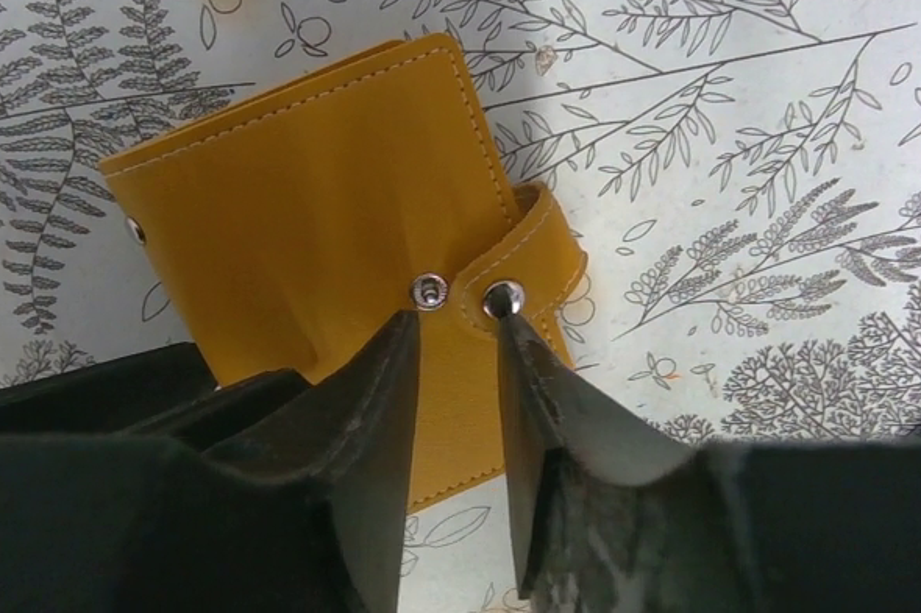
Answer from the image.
Operator: Does the hand's line of travel pass the small orange-tan leather card holder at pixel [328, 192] at a distance of 5cm or less? Answer yes or no.
Robot: Yes
Operator: How much lateral travel brings the tool tip in line with the round metal snap at pixel [428, 292], in cm?
Robot: Left by 0.6cm
Operator: The round metal snap at pixel [428, 292] — how far ahead of the fingertips along the approach axis, in cm?
Robot: 0.6cm
